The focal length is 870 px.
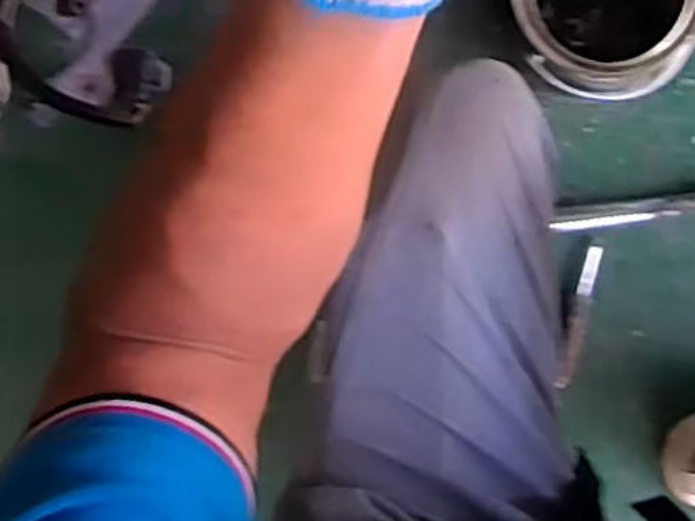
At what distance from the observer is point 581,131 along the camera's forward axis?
33.66 inches

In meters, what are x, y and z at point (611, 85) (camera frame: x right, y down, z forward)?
(0.227, -0.151, 0.727)

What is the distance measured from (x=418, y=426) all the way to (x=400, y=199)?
0.148 metres

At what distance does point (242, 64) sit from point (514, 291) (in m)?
0.400

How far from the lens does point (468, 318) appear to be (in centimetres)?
56.8

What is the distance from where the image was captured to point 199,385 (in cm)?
32.0

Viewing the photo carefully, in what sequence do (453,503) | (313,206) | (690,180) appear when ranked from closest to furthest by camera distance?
(313,206) → (453,503) → (690,180)

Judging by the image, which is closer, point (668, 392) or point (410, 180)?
point (410, 180)

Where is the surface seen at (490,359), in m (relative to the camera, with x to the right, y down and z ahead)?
(0.093, 0.064, 0.569)

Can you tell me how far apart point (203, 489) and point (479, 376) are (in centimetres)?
29.9

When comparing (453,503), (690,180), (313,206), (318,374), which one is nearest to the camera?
(313,206)

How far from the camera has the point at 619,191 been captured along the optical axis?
839mm

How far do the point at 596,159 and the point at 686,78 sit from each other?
0.125 meters

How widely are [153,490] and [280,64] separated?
138 mm

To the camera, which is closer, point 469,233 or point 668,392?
point 469,233

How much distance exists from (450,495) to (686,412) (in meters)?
0.411

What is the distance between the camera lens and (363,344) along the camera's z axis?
57.4 cm

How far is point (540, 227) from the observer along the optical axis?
0.627 metres

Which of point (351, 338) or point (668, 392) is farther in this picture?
point (668, 392)

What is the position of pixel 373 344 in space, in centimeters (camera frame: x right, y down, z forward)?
(1.7, 5.4, 57.1)

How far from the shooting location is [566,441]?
0.834 metres

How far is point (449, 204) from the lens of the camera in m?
0.581

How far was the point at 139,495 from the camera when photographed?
27.8 cm
